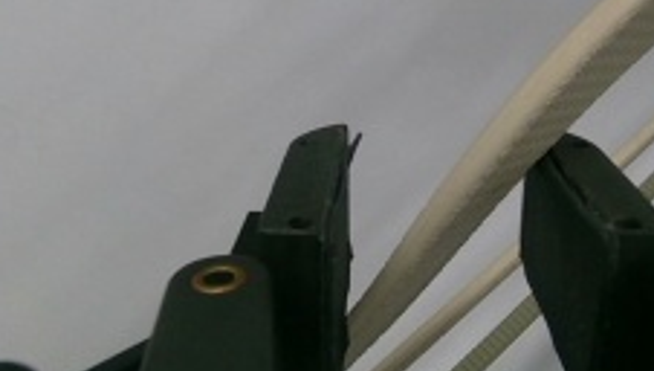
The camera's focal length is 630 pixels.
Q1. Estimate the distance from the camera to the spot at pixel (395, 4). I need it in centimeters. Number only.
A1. 30.1

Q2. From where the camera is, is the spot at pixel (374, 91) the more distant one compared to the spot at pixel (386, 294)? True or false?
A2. True.

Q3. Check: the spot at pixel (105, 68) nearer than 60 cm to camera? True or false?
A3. True.

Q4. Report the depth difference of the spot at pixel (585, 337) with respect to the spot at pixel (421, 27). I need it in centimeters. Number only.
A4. -21.2

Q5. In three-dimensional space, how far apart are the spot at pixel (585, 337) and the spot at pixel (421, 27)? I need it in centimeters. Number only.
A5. 23.2

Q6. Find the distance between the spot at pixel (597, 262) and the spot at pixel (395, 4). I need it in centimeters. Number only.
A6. 24.6

